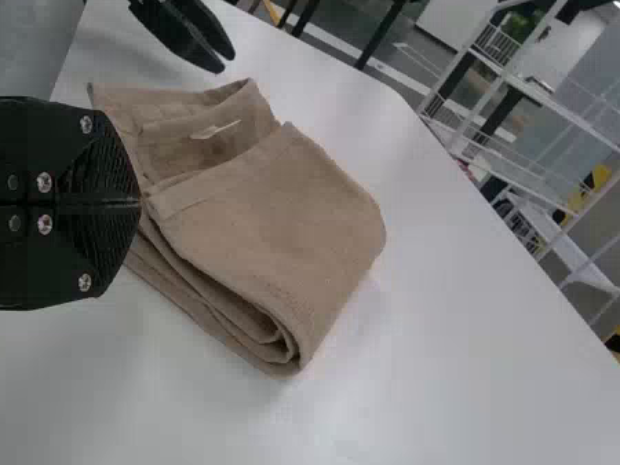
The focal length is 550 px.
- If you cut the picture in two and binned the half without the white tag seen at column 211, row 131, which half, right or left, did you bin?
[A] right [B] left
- A
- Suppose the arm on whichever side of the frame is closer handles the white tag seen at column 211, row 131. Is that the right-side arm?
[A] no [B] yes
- A
